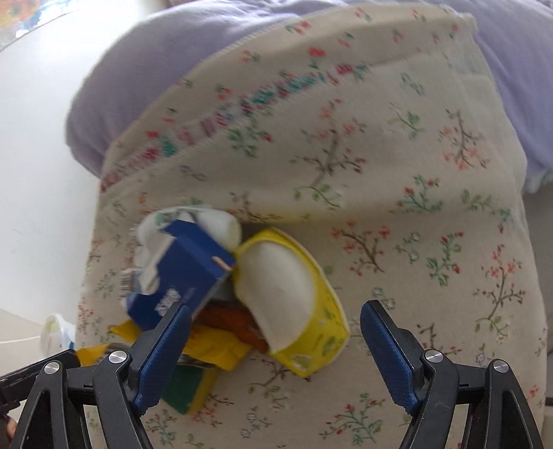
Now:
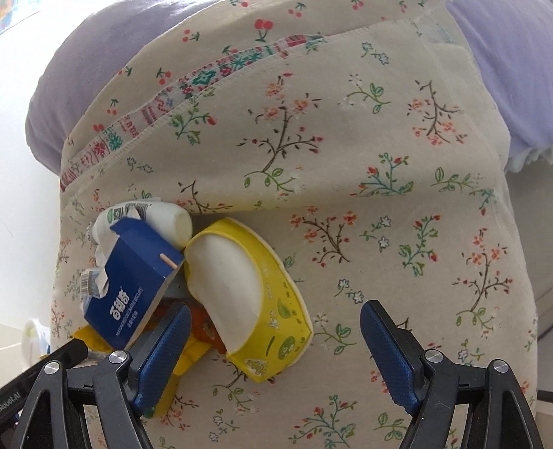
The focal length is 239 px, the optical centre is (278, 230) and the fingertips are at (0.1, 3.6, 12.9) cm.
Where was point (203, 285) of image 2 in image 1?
[251, 288]
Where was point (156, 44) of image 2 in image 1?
[216, 60]
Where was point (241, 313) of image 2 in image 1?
[293, 313]
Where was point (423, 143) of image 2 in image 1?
[451, 167]
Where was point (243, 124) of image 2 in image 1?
[296, 142]
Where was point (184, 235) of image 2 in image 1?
[233, 241]
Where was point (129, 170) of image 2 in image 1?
[181, 176]
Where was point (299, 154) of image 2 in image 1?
[345, 173]
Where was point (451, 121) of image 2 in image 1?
[475, 147]
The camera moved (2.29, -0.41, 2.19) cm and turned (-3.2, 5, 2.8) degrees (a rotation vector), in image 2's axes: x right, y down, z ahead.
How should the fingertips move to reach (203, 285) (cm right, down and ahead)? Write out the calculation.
Match in image 1: (251, 288)
Lens distortion: too large to triangulate
Depth by eye ~ 16.5 cm
Right of the camera ~ -5.4 cm
Down from the camera ~ 4.0 cm
From the fingertips = (right, down, depth) - fingertips = (-5.4, 4.0, 16.5) - (0.1, 3.6, 12.9) = (-5.5, 0.4, 3.6) cm
Between the fingers? no
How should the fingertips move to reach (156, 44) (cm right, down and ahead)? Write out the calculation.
Match in image 1: (216, 60)
Lens distortion: too large to triangulate
Depth by eye ~ 13.4 cm
Right of the camera ~ -10.1 cm
Down from the camera ~ -15.6 cm
From the fingertips = (right, down, depth) - fingertips = (-10.1, -15.6, 13.4) - (0.1, 3.6, 12.9) = (-10.2, -19.2, 0.5) cm
Between the fingers? no
